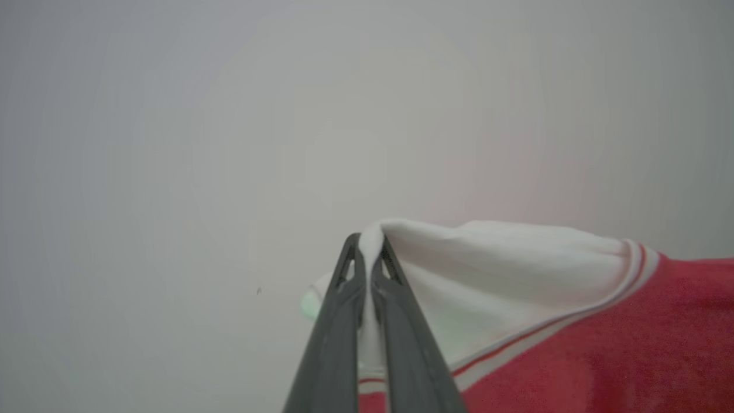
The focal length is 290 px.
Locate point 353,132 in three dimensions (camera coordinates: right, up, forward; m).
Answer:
(-0.014, 0.074, 0.284)

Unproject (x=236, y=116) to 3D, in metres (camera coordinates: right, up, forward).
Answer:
(-0.125, 0.087, 0.275)

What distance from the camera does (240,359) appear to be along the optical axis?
0.303 metres

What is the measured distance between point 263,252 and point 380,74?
21.0 cm

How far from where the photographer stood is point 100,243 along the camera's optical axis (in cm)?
27.1

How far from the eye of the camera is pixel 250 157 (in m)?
0.281

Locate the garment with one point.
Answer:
[609,341]

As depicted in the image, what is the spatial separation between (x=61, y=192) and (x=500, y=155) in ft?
1.400

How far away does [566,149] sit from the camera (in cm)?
29.0

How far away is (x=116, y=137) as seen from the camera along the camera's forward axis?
0.262 m

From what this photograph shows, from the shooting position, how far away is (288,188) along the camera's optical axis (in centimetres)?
28.7

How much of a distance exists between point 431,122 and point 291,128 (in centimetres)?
13.8

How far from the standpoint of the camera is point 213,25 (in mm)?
260

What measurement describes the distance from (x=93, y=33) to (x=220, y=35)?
0.115 m

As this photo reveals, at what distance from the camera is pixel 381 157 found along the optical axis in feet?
0.951
